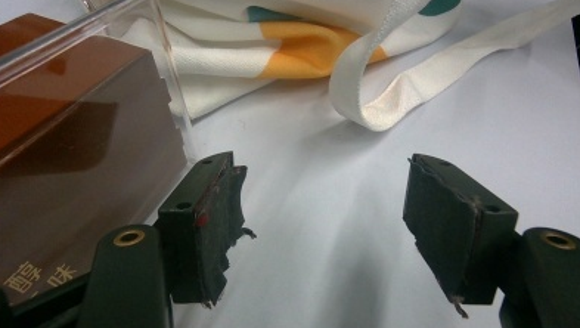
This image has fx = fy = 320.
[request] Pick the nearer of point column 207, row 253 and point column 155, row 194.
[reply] Point column 207, row 253
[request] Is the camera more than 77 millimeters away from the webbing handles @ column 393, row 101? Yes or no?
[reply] Yes
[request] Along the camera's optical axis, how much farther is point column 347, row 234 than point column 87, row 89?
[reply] 46 millimeters
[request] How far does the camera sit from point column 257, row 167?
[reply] 146 millimeters
